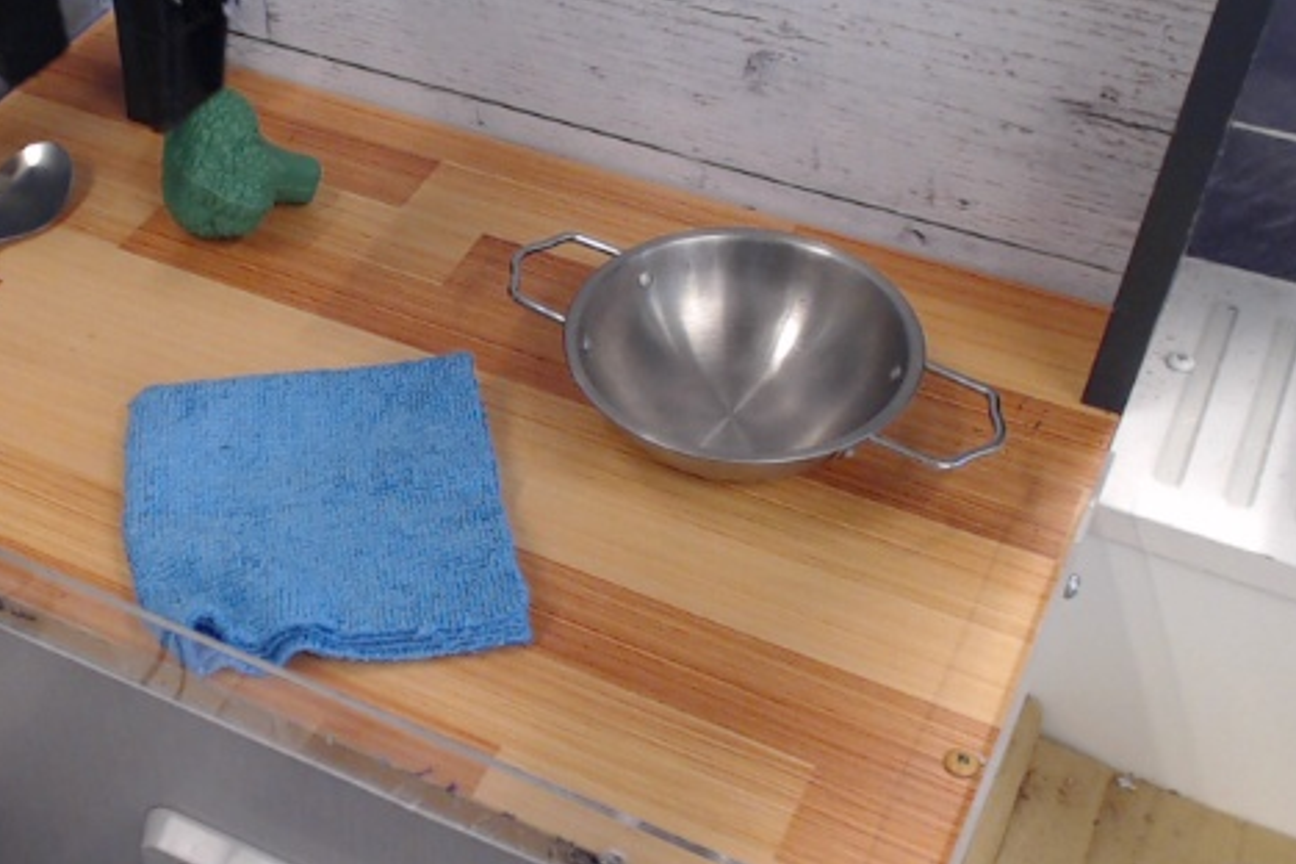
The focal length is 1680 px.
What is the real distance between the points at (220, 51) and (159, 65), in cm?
2.5
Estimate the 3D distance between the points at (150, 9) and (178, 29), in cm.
0.9
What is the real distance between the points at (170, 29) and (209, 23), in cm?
2.6
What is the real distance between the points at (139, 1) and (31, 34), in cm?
6.9
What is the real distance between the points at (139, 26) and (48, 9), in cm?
6.5
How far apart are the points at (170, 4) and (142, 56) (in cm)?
2.0
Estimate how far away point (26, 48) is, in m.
0.49
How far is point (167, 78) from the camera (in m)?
0.45
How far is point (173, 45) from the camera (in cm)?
43.7
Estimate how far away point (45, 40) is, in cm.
49.1
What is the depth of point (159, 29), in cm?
43.3
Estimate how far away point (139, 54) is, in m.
0.44
